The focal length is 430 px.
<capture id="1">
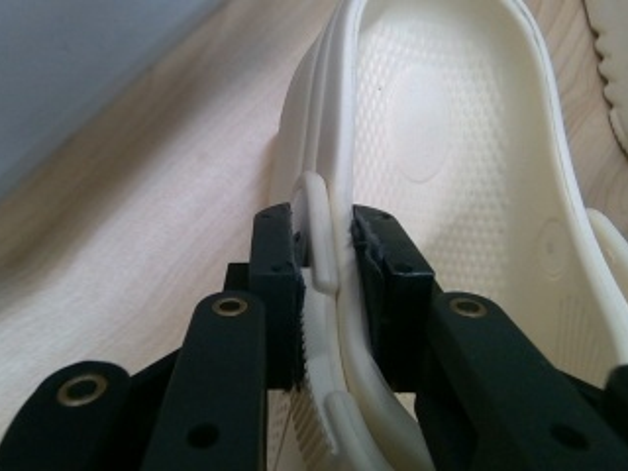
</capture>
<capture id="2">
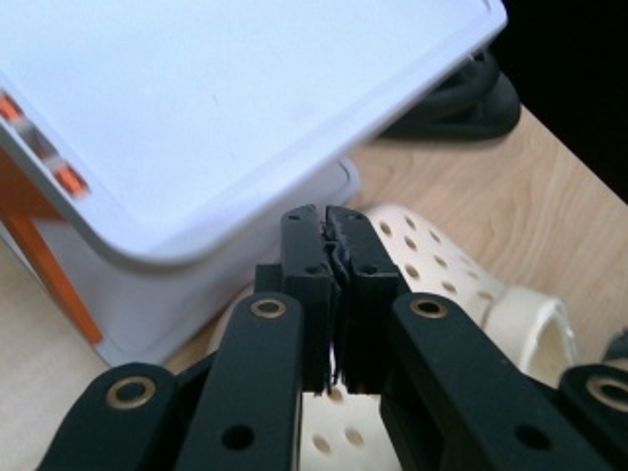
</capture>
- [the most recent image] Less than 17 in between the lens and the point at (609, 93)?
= Nope
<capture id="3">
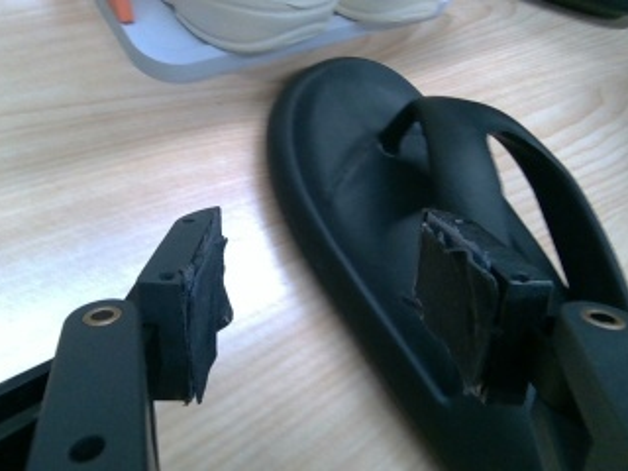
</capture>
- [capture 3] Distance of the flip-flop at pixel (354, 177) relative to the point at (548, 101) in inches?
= 8.0
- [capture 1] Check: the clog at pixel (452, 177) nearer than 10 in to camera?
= Yep
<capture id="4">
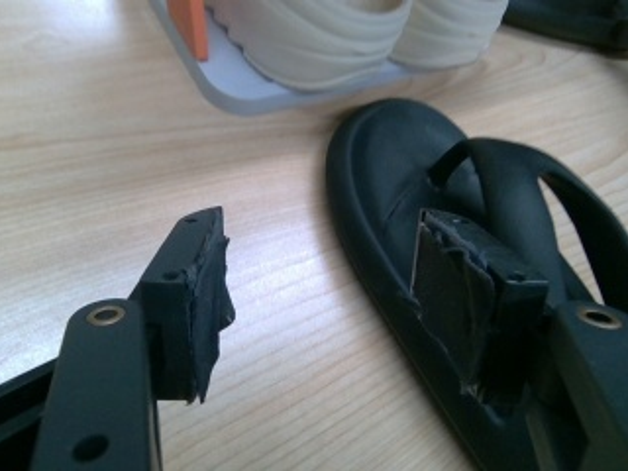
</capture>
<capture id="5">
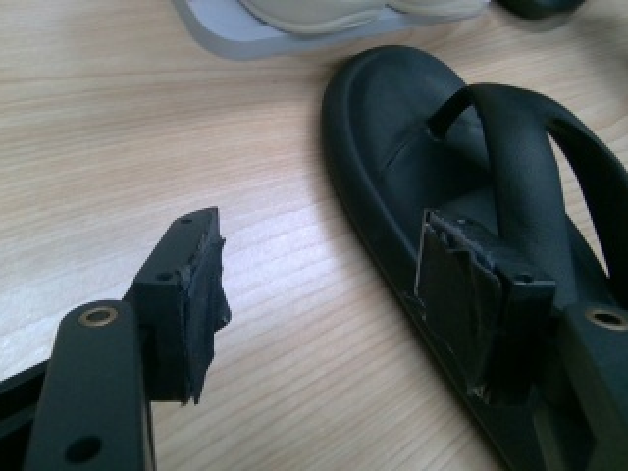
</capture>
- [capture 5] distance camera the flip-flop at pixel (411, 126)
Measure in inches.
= 8.8
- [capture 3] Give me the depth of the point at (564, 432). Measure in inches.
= 2.7
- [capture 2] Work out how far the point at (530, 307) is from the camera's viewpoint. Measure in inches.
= 9.4
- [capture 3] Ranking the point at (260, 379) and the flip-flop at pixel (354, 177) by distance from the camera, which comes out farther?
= flip-flop at pixel (354, 177)
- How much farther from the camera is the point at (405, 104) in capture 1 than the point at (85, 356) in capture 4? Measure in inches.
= 3.2
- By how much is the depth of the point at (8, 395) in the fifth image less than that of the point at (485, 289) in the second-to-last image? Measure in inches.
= 0.8
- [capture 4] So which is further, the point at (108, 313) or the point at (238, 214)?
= point at (238, 214)
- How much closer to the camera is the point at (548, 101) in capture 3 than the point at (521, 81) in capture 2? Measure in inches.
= 13.2
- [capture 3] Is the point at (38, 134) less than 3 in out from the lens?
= Nope
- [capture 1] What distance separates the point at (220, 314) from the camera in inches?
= 2.8
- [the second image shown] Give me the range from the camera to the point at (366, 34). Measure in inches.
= 7.1
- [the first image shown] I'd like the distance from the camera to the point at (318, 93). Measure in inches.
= 4.5
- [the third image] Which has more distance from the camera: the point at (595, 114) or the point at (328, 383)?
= point at (595, 114)
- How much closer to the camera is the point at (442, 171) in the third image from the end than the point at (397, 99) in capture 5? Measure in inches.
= 2.1
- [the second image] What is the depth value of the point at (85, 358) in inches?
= 9.1
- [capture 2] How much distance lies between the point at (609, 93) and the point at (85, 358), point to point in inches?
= 26.6
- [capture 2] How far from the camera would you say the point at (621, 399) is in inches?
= 2.4
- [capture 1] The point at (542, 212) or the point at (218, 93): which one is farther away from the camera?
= point at (218, 93)
